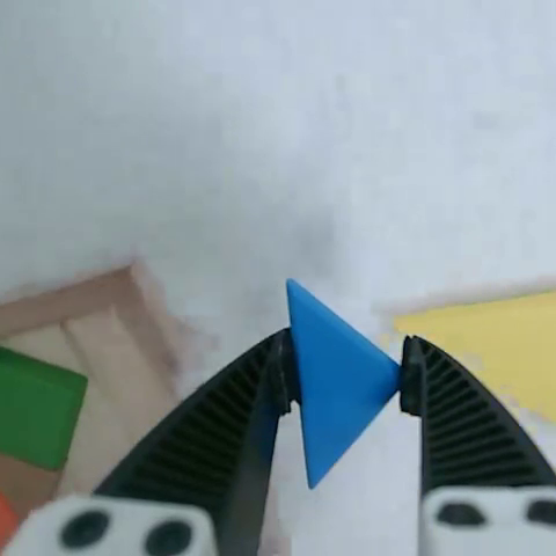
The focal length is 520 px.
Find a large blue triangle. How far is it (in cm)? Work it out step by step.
Pixel: (348, 375)
Opposite edges: (300, 384), (397, 373)
Size in the image = sqrt((397 - 300)^2 + (384 - 373)^2) = 98 px
True size: about 2.3 cm
Distance from the camera = focal length * true size / size in the image = 520 * 2.3 / 98 = 12.2 cm
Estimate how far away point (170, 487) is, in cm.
8.3
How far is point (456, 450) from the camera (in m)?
0.090
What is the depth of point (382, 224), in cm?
14.4
